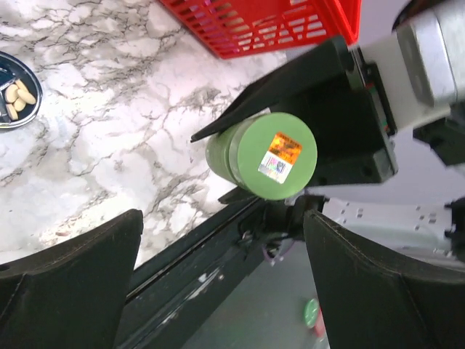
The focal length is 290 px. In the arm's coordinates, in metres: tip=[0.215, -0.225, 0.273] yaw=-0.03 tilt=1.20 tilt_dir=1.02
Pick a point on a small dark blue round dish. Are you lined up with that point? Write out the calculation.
Small dark blue round dish: at (11, 65)
Where the gripper would land if lowered straight down: (43, 205)
Gap right in the picture ≈ -0.038 m
Gap up in the picture ≈ 0.138 m
Picture right, in the arm's axes = (cos(yaw), sin(yaw)) = (cos(-0.03), sin(-0.03)) = (1.000, -0.030)
Picture up, in the arm's axes = (-sin(yaw), cos(yaw)) = (0.030, 1.000)
Move = gap right × picture right + gap up × picture up = -0.038 × (1.000, -0.030) + 0.138 × (0.030, 1.000) = (-0.034, 0.139) m
Goal = tip + move = (0.215, -0.225) + (-0.034, 0.139) = (0.181, -0.086) m
Distance to move = √((-0.034)² + 0.139²) = 0.143 m
Lined up (within 0.02 m)? 0.143 ≥ 0.02, so no
